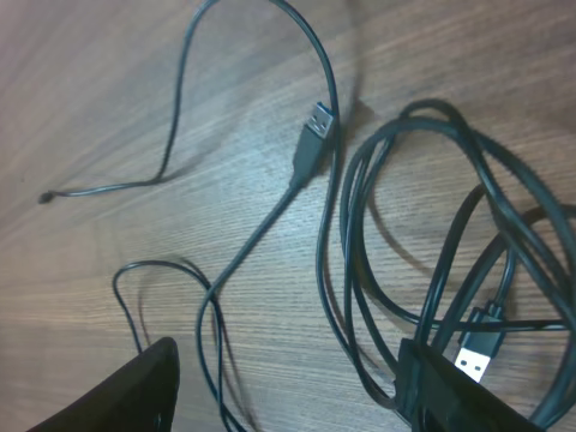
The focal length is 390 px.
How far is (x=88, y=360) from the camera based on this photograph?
0.39m

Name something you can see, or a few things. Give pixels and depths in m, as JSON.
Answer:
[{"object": "USB plug", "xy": [474, 359], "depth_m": 0.157}]

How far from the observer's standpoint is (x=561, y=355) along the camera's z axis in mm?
146

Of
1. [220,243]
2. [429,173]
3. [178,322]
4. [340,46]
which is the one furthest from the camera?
[178,322]

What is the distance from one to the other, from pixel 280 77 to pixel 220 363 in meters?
0.19

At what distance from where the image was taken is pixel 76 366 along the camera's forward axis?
0.41m

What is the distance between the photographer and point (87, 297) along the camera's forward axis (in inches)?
14.84

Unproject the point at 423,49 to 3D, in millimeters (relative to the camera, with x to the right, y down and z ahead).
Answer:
(59, -72, 167)

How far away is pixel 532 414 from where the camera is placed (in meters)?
0.15

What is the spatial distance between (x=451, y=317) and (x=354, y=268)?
53 mm

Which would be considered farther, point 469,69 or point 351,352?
point 351,352

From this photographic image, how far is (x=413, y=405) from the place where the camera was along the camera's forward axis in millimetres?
87

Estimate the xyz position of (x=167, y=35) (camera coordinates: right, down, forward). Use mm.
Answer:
(-83, -125, 269)

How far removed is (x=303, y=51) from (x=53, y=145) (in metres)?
0.31

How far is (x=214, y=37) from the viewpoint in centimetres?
24.2

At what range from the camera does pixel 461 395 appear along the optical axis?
0.215 feet

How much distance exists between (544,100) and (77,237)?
15.18 inches

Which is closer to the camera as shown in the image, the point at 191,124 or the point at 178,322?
the point at 191,124
